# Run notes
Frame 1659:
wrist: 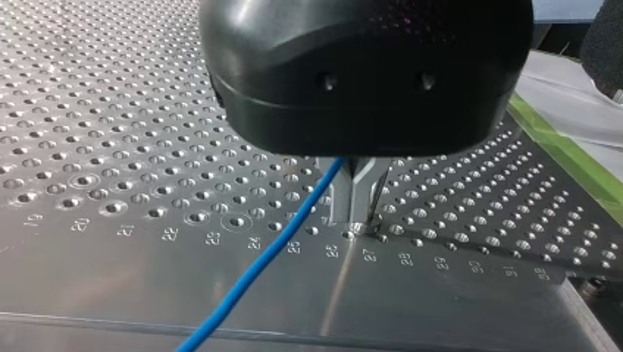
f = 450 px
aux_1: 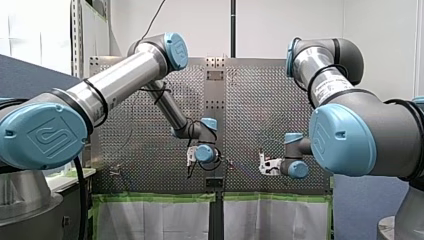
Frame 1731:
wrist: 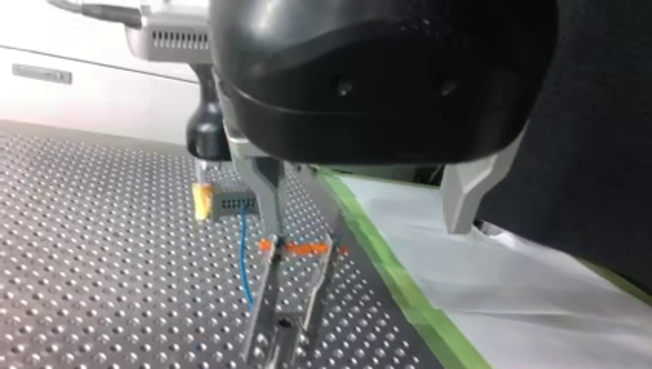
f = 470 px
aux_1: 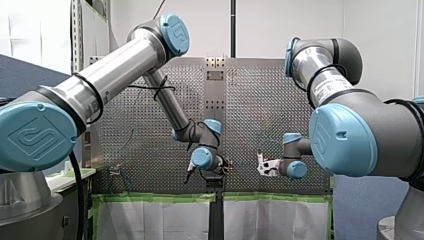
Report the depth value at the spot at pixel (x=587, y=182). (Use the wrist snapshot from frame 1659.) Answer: Maybe 364 millimetres.
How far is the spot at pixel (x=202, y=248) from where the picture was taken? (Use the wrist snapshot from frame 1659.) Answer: Around 210 millimetres.
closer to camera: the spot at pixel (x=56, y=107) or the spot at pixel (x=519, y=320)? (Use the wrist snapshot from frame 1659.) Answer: The spot at pixel (x=519, y=320) is in front.
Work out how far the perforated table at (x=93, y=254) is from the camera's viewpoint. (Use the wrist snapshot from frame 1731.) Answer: 440 millimetres, roughly.
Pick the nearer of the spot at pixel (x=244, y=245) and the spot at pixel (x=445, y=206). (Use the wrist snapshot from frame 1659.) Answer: It looks like the spot at pixel (x=244, y=245) is nearer.
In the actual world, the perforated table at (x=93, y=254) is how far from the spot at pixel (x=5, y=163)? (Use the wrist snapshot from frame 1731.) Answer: Roughly 234 millimetres in a straight line.
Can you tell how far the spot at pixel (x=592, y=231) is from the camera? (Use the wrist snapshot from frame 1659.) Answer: Close to 300 millimetres.
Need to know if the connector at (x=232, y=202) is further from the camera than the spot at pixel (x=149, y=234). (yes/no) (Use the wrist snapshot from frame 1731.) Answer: No.
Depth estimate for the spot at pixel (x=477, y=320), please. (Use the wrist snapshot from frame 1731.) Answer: Roughly 500 millimetres.
